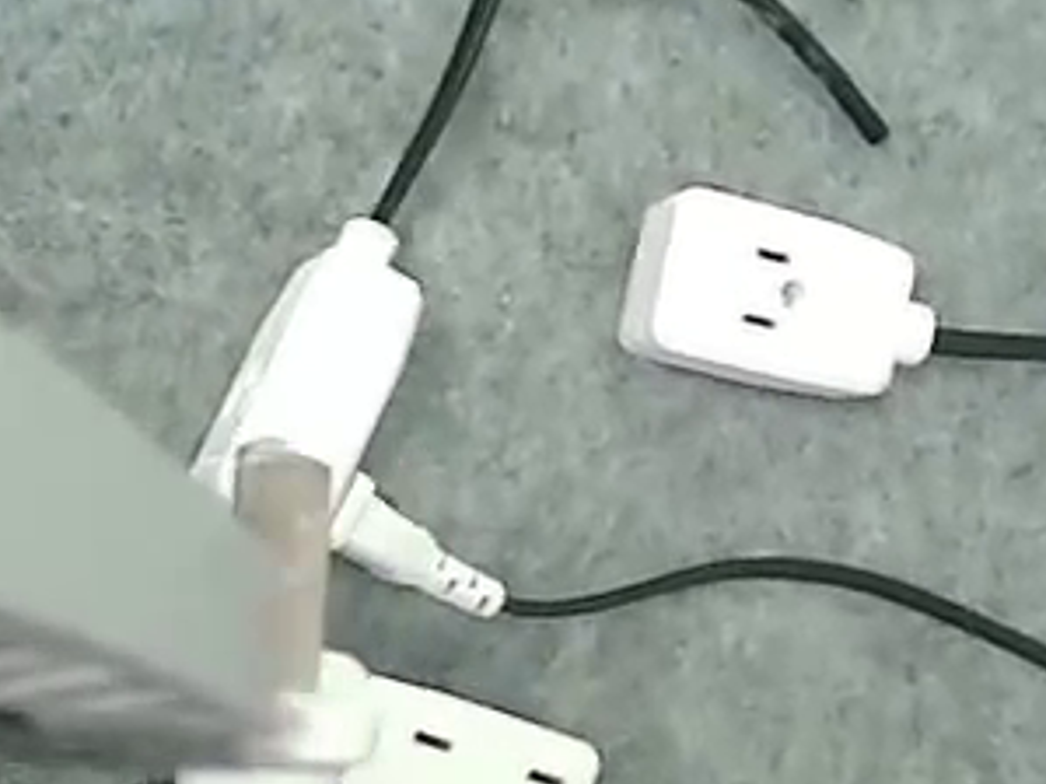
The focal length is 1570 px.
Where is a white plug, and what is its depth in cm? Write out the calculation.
Pixel: (753, 295)
Endpoints: (633, 263), (932, 335)
Apparent size = sqrt((932 - 633)^2 + (335 - 263)^2) = 308 px
Physical size ≈ 5.9 cm
Distance from the camera = focal length * physical size / apparent size = 1570 * 5.9 / 308 = 30.1 cm
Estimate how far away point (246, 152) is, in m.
0.286
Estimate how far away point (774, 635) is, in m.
0.313
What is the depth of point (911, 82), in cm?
31.4
